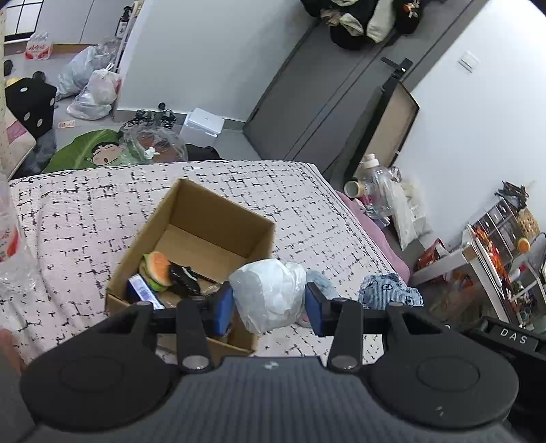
(1) closer one? the spot at pixel [72, 315] / the spot at pixel [396, 38]
Answer in a sentence.
Solution: Looking at the spot at pixel [72, 315] and the spot at pixel [396, 38], what sits nearer the lens is the spot at pixel [72, 315].
(2) Based on this photo, what's the distance between the spot at pixel [183, 176] and the spot at pixel [396, 38]? Answer in a sentence.
Solution: The segment joining the spot at pixel [183, 176] and the spot at pixel [396, 38] has a length of 48 in.
(3) How much further from the camera does the spot at pixel [183, 176] appear to be than the spot at pixel [233, 373]? Answer in a sentence.
Solution: How much farther the spot at pixel [183, 176] is than the spot at pixel [233, 373] from the camera: 15 in.
(4) the spot at pixel [205, 311] further from lens than the spot at pixel [236, 95]
Solution: Nope
(5) Work out how far the spot at pixel [205, 311] is from the spot at pixel [236, 95]. Answer in a sentence.
Solution: The real-world distance between the spot at pixel [205, 311] and the spot at pixel [236, 95] is approximately 62 in.
(6) Distance of the spot at pixel [166, 118] from the lens? Answer in a sentence.
Solution: The distance from the camera to the spot at pixel [166, 118] is 45 in.
(7) The spot at pixel [72, 315] from the spot at pixel [166, 118], distance? Answer in a sentence.
Solution: Between the spot at pixel [72, 315] and the spot at pixel [166, 118], the distance is 46 in.
